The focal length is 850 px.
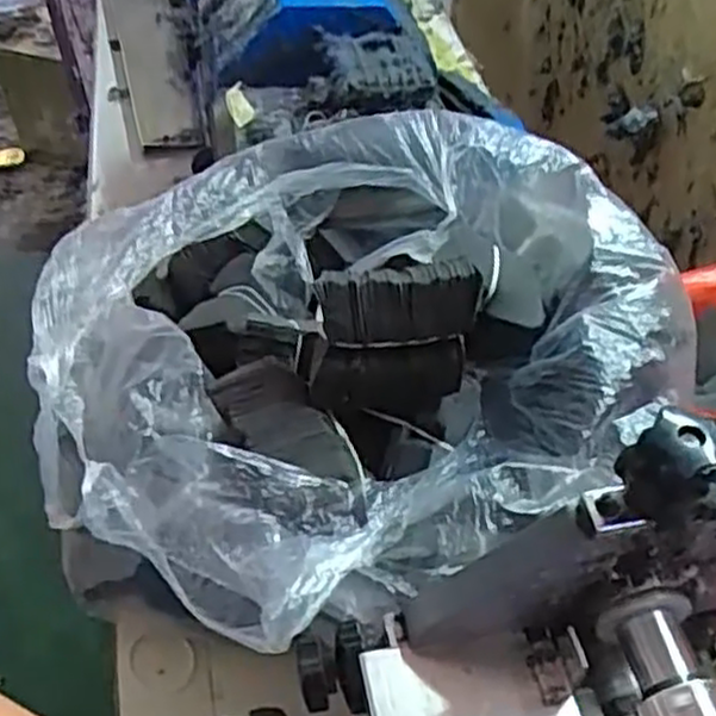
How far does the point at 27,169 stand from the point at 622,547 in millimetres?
1739

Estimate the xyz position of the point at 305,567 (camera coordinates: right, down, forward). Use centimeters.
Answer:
(-2.8, 11.1, 44.8)

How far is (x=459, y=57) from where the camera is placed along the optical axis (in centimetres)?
108.3

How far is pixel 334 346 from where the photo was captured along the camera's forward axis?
0.515 meters

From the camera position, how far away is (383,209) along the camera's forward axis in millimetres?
704

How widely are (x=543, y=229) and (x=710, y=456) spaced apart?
0.317 m

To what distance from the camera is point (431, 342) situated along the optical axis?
52.7cm

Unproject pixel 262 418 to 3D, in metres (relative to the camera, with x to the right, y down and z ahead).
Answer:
(-0.059, 0.038, 0.527)

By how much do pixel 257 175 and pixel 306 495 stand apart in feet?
0.919

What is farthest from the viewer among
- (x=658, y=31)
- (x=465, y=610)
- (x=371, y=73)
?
(x=658, y=31)

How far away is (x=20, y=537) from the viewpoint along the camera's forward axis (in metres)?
1.426

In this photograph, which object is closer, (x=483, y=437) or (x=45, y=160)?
(x=483, y=437)

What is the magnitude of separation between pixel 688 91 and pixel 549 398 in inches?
24.24

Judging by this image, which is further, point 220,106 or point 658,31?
point 658,31

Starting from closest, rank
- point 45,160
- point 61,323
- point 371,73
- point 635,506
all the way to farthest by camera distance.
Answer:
point 635,506, point 61,323, point 371,73, point 45,160

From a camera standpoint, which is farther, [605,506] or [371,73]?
[371,73]

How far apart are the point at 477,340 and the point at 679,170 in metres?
0.573

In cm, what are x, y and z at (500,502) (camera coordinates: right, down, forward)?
(7.9, 8.0, 47.1)

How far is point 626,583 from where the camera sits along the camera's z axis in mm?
413

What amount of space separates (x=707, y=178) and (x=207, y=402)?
27.45 inches

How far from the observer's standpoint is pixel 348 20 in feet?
2.484

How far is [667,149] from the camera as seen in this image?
3.527 ft

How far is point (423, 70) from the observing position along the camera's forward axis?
712 millimetres
